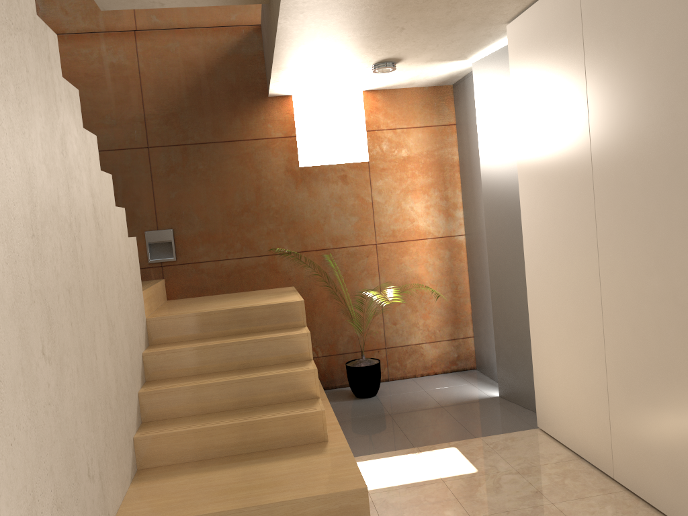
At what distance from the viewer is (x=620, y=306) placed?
9.01ft

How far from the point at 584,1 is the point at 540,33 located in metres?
0.43

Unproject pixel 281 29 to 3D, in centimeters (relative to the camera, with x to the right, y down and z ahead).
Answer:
(-34, -127, 330)

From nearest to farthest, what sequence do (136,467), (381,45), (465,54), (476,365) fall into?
(136,467), (381,45), (465,54), (476,365)

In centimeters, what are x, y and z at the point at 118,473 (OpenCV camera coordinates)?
(-108, 103, 284)

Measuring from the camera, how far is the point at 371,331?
5.19 meters

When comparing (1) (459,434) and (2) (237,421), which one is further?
(1) (459,434)

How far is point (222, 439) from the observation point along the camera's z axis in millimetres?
3291

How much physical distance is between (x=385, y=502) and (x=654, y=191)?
6.24ft

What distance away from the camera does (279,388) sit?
3.58 metres

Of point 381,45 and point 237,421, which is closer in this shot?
point 237,421

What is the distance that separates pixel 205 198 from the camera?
4.92m

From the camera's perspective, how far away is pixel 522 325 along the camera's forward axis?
414cm

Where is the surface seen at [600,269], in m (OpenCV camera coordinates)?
(1.24, 0.06, 2.88)

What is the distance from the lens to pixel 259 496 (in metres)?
2.77

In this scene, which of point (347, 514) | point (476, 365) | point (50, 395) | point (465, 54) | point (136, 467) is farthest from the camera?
point (476, 365)

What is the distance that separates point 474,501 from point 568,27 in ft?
7.74

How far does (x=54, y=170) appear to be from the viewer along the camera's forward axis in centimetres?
236

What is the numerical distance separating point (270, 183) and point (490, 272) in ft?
6.36

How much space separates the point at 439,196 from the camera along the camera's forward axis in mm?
5226

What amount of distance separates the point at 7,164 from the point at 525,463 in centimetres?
284

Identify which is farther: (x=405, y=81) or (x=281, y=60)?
(x=405, y=81)

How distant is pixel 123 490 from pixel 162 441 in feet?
1.24
